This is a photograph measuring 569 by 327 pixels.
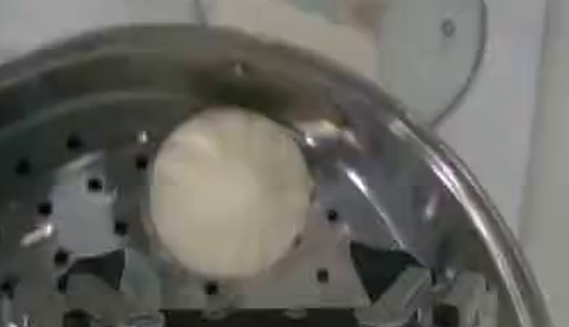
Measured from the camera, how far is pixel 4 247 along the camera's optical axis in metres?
0.23

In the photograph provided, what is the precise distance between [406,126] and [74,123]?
0.486ft

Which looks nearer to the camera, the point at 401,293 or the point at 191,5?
the point at 401,293

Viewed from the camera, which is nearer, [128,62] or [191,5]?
[128,62]

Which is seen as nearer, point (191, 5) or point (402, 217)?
point (402, 217)

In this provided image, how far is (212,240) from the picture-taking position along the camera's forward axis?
23.3 cm

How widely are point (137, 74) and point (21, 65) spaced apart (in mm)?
61

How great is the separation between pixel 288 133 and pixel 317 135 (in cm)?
1.6

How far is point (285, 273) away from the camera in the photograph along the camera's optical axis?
0.28 meters

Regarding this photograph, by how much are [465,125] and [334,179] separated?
27.1 centimetres

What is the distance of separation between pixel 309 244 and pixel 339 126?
65mm

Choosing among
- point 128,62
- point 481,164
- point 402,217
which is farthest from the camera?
point 481,164

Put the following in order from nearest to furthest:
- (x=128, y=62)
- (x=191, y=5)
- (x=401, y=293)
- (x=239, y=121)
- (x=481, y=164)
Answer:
(x=401, y=293), (x=128, y=62), (x=239, y=121), (x=191, y=5), (x=481, y=164)

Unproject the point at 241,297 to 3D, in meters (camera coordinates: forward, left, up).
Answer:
(0.267, 0.021, -0.063)

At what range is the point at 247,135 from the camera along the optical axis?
239 millimetres

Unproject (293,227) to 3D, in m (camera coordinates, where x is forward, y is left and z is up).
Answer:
(0.248, -0.003, -0.028)

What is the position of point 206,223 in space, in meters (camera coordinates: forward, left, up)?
(0.230, 0.033, -0.025)

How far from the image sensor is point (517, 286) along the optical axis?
0.771ft

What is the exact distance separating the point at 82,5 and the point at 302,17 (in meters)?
0.24

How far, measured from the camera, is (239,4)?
0.778ft

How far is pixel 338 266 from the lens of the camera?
286 mm

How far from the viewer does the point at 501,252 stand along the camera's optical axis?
9.24 inches

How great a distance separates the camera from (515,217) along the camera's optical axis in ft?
1.70
